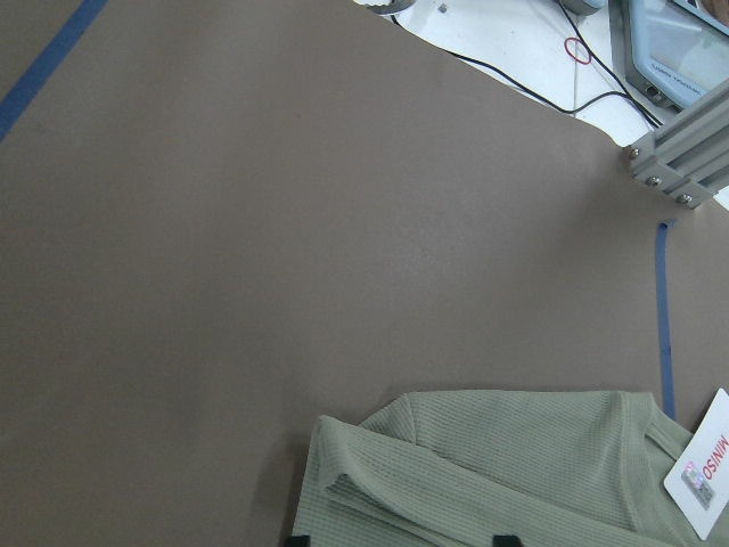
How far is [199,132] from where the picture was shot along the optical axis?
27.5cm

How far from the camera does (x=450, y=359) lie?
281 millimetres

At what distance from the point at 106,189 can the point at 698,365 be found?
376 mm

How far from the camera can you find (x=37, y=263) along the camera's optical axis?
21.9cm

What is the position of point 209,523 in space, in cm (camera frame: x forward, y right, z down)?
(20.7, -6.1, 9.7)

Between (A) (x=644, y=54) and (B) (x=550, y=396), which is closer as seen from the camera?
(B) (x=550, y=396)

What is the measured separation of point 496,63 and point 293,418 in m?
0.49

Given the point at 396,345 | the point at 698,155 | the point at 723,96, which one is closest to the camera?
the point at 396,345

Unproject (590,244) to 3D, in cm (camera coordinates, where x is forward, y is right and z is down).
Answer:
(36.1, 15.4, -2.2)

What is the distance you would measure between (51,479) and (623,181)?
40.4cm

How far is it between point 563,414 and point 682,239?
0.20 meters

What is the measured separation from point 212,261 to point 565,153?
273 mm

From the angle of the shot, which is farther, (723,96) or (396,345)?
(723,96)

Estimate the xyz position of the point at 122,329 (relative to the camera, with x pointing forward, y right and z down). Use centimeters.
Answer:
(22.3, -10.2, 2.2)

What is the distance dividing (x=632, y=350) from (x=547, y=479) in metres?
0.11

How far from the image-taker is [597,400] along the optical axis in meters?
0.31

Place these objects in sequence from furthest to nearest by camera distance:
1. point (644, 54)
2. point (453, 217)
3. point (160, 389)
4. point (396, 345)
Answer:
point (644, 54)
point (453, 217)
point (396, 345)
point (160, 389)

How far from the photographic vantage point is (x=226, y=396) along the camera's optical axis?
22.9cm

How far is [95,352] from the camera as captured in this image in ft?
0.71

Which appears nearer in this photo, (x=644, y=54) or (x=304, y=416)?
(x=304, y=416)

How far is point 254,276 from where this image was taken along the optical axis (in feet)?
0.84

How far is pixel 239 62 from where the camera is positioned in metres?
0.30

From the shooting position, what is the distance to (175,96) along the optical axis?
10.95 inches
